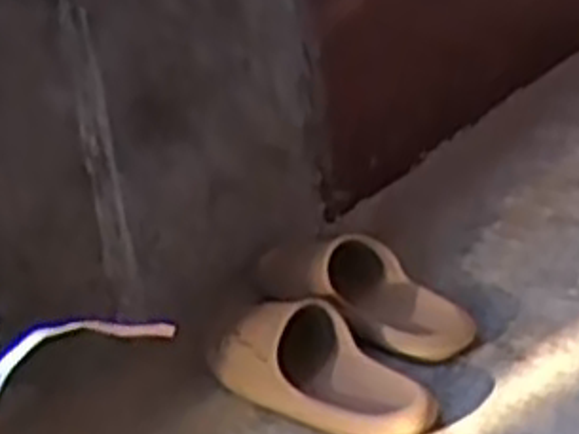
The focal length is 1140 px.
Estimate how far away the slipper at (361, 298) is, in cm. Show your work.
Edges: (269, 250), (474, 342)
True size across the view ≈ 25.0 cm
Size in pixels = √((474 - 269)² + (342 - 250)²) = 225 px
Distance from the camera = focal length × true size / size in pixels = 1140 × 25.0 / 225 = 126.7 cm
